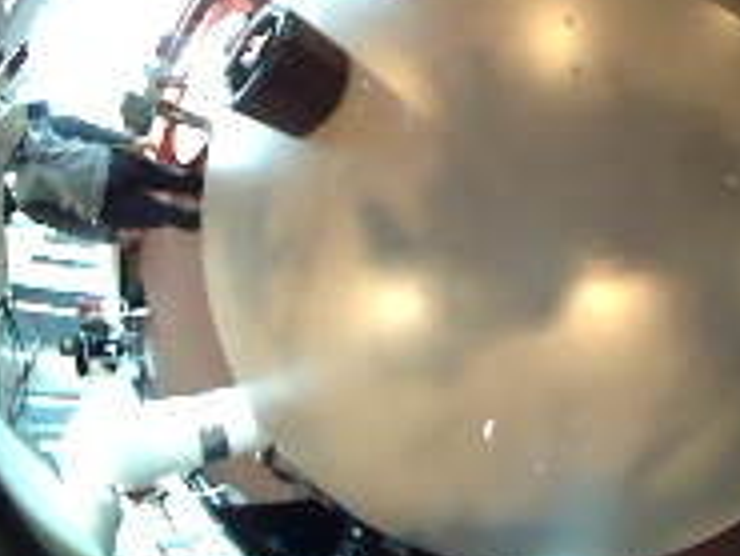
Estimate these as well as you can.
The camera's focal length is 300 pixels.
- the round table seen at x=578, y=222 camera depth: 0.148 m
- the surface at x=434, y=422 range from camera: 0.223 m
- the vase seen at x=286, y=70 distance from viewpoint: 0.232 m
